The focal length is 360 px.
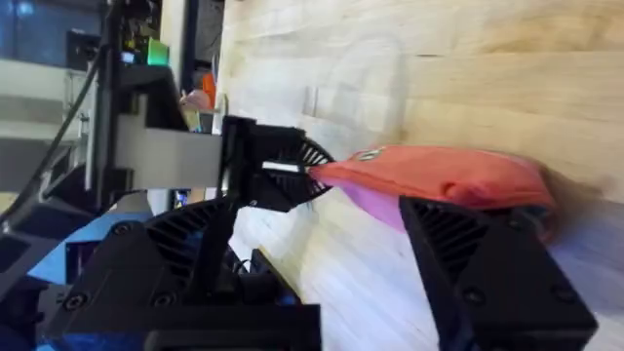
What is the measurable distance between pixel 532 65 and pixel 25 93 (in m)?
5.37

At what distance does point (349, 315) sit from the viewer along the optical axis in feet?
1.52

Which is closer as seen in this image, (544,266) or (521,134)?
(544,266)

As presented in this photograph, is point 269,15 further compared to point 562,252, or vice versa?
point 269,15

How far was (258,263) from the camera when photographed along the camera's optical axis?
702 millimetres

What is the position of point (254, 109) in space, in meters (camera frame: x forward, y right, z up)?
(0.776, -0.133, 0.132)

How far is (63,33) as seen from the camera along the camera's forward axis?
424.8 centimetres

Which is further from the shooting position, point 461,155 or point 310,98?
point 310,98

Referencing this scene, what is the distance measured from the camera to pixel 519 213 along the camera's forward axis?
233 millimetres

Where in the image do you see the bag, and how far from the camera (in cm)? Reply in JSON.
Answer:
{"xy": [440, 175], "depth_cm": 24.9}

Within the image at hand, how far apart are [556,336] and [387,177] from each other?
182mm

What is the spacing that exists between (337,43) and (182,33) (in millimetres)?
2121

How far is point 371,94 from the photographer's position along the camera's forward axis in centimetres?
43.7

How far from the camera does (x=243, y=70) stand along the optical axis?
2.777ft

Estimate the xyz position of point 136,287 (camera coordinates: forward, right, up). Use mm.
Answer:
(112, -56, -37)

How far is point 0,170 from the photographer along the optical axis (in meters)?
3.83

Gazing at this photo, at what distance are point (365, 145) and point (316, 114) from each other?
0.13m

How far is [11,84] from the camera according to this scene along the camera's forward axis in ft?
13.44
